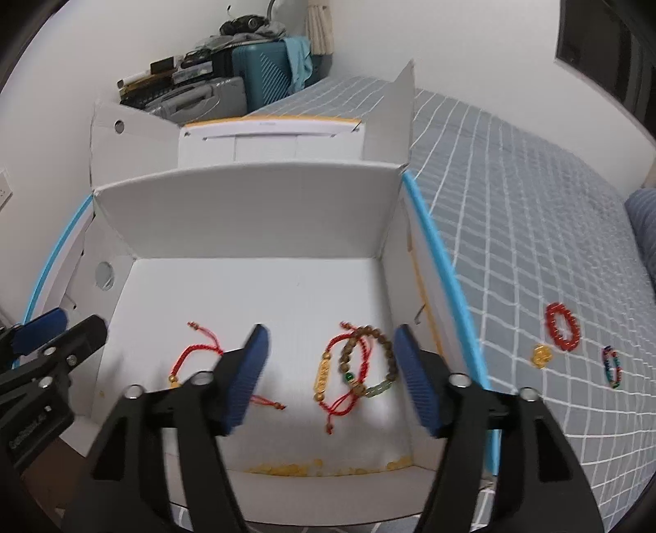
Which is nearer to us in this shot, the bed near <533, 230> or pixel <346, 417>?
pixel <346, 417>

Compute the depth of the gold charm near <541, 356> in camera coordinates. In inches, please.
7.9

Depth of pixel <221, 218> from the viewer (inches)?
9.0

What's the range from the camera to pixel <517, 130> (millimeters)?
684

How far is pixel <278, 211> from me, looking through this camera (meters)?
0.228

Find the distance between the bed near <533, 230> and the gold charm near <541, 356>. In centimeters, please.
28.0

